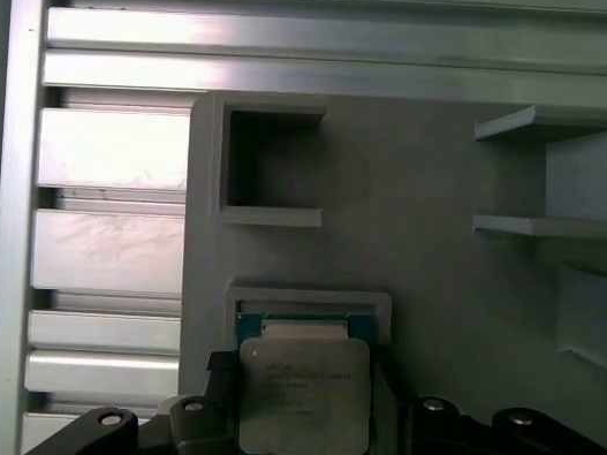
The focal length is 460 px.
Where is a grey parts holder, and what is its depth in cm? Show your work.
Pixel: (593, 156)
Opposite edges: (557, 236), (559, 108)
Span in pixels = sqrt((559 - 557)^2 + (236 - 108)^2) = 128 px
Physical span: about 3.8 cm
Distance = focal length * physical span / span in pixels = 460 * 3.8 / 128 = 13.7 cm
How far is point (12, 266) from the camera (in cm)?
17.8
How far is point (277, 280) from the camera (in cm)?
17.0
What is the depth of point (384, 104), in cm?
17.2
